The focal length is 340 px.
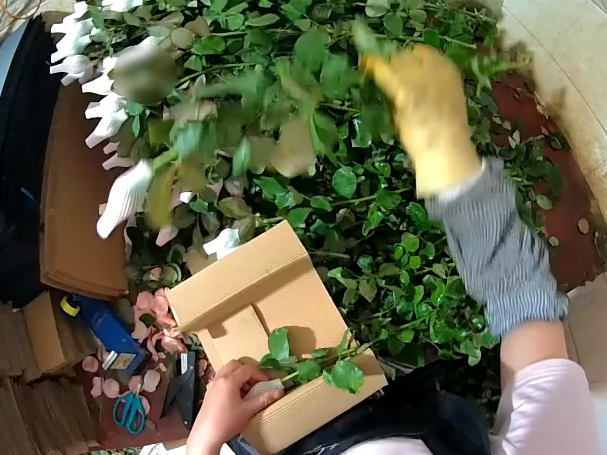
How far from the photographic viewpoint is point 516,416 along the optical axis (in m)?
0.20

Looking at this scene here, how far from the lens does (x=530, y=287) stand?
0.31 m

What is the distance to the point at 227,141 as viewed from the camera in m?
0.30

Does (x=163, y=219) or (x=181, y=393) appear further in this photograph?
(x=181, y=393)

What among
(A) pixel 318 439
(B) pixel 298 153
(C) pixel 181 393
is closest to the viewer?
(B) pixel 298 153

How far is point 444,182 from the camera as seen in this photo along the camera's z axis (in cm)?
31.6

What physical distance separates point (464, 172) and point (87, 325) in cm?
69.2

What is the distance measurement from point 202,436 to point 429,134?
433 millimetres

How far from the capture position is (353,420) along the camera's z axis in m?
0.45

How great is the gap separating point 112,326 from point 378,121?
0.62 meters

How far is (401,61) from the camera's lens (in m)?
0.32

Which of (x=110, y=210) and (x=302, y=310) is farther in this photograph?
(x=302, y=310)

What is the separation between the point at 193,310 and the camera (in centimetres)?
45.0

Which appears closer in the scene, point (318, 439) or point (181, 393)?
point (318, 439)

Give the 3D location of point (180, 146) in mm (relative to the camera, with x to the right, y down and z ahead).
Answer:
(-103, -68, 264)

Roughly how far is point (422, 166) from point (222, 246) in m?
0.39

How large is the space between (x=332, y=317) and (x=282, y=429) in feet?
0.59

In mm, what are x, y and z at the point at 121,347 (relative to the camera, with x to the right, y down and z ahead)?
(-362, 226, 564)

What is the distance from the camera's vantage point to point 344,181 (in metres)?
0.60

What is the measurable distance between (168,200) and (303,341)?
1.005 ft

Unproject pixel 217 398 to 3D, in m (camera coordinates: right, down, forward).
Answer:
(-0.112, 0.215, 0.382)

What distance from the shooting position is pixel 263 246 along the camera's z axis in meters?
0.48

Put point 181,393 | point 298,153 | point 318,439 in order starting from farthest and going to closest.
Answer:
point 181,393
point 318,439
point 298,153
